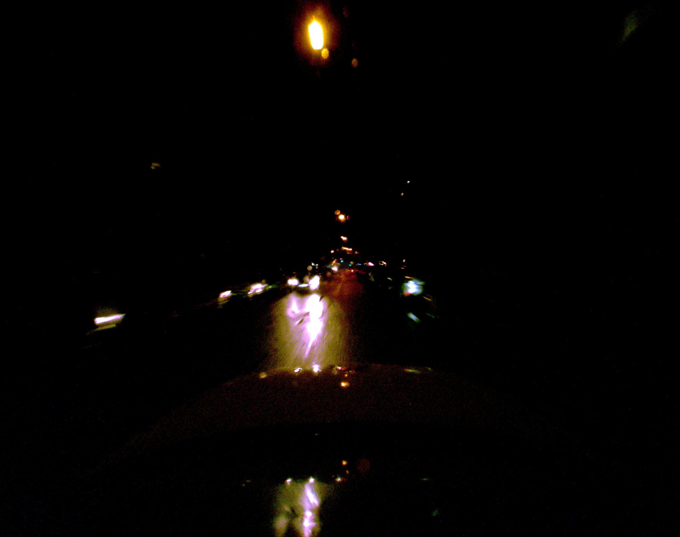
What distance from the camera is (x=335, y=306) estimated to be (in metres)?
10.4

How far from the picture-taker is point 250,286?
529 inches

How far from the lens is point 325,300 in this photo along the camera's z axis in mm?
12051

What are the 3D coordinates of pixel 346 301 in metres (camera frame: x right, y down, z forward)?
(0.06, 1.55, 11.51)

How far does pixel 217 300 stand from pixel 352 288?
35.9 feet

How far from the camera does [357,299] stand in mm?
12358

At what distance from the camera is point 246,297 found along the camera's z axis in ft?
42.8

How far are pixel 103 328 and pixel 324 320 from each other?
4835 mm

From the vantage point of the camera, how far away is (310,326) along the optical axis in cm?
673

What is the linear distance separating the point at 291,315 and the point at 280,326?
1.30 meters

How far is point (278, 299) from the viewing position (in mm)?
12284

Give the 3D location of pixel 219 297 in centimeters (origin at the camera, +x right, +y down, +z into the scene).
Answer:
(-509, 123, 1032)

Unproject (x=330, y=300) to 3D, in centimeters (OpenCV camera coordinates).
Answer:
(-68, 157, 1192)

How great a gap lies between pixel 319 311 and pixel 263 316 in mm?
1963

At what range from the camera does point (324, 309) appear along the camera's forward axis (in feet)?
31.4

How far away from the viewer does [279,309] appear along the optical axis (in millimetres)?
9454

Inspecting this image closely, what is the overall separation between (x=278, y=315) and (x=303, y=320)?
4.05ft
